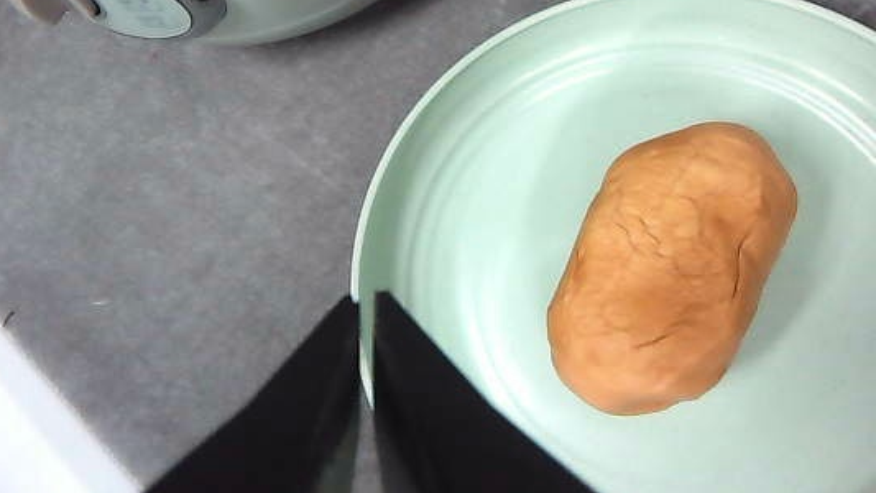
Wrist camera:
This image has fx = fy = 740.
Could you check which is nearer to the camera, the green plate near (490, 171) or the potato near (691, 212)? the potato
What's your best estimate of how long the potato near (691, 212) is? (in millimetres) approx. 88 millimetres
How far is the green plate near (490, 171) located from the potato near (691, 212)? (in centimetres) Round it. approx. 9 centimetres
